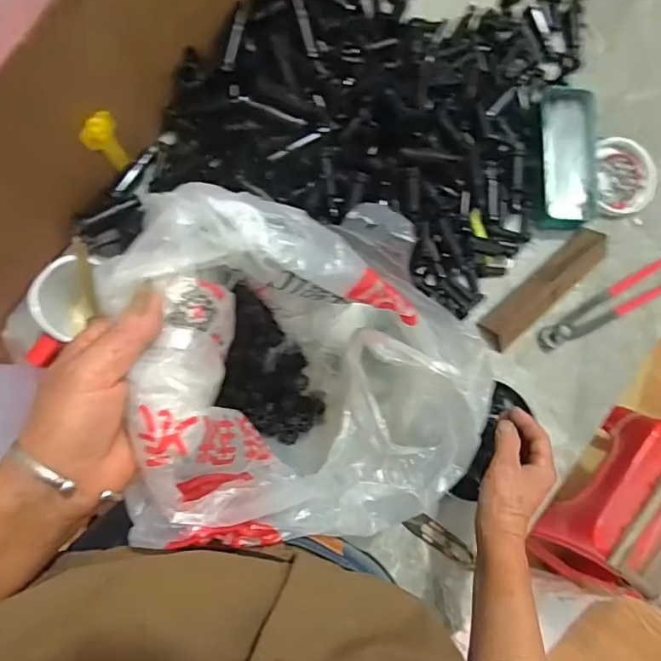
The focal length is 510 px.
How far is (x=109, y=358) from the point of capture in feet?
0.895

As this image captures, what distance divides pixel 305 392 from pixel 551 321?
308 millimetres

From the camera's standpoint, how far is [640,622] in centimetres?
148.4

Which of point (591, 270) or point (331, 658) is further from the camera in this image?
point (591, 270)

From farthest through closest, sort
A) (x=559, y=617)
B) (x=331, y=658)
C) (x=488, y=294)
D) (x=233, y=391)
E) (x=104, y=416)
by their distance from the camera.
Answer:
(x=559, y=617), (x=488, y=294), (x=233, y=391), (x=104, y=416), (x=331, y=658)

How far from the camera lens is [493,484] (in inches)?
18.90

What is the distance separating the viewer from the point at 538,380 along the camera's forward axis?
62.0 cm

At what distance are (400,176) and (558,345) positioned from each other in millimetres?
273

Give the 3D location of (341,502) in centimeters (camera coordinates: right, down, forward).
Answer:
(1.0, 14.2, 40.1)

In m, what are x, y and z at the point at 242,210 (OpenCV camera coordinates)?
(-0.050, -0.065, 0.307)

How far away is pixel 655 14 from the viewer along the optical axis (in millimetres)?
707

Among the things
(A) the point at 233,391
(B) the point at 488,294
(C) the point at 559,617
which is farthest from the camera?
(C) the point at 559,617

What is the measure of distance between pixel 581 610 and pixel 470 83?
1.560 metres

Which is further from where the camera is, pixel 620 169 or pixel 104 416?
pixel 620 169

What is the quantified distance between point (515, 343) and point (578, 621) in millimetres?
1353

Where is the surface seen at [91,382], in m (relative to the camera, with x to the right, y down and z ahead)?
(-0.122, 0.028, 0.264)

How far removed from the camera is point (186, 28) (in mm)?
512

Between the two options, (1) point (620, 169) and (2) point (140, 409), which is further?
(1) point (620, 169)

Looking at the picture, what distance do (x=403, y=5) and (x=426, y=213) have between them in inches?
10.31

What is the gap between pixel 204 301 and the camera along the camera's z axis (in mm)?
304

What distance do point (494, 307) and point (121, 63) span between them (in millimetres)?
443

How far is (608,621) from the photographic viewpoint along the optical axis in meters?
1.457

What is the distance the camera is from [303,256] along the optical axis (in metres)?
0.322
